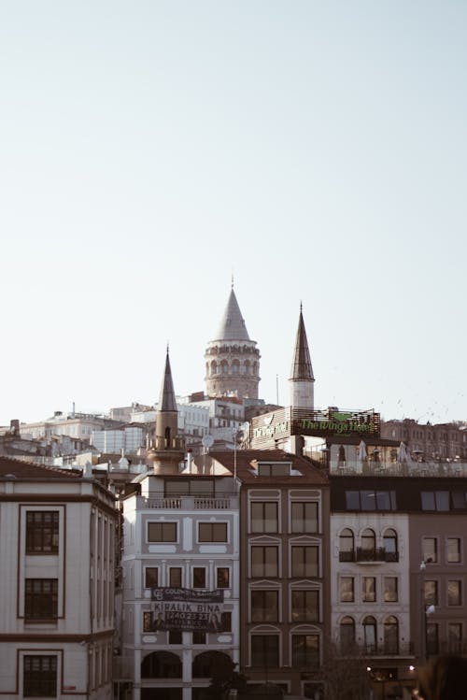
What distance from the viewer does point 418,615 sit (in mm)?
75500

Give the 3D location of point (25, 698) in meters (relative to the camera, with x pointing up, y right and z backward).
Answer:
(-14.84, -8.85, -57.25)

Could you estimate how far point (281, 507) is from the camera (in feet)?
246

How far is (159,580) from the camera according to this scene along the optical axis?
2894 inches

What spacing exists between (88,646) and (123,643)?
16.3m

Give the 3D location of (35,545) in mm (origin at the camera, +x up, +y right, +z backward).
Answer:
(-8755, -8902, -60281)

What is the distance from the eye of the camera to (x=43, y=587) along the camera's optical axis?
196 feet

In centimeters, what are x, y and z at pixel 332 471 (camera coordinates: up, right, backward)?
(-712, 578, -7881)

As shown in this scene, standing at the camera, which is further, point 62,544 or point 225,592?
point 225,592

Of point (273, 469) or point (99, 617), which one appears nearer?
point (99, 617)

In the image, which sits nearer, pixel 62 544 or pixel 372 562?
pixel 62 544

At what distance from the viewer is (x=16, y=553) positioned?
59.6 m

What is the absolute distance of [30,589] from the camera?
59781mm

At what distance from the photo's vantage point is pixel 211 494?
75875 mm

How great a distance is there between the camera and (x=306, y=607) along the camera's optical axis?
243 feet

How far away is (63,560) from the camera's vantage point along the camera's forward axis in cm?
5991

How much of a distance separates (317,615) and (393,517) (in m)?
7.43

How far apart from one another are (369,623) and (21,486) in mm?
24373

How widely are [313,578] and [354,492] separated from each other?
5.92m

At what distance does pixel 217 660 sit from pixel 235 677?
20.0ft

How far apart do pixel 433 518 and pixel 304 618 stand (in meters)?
10.0
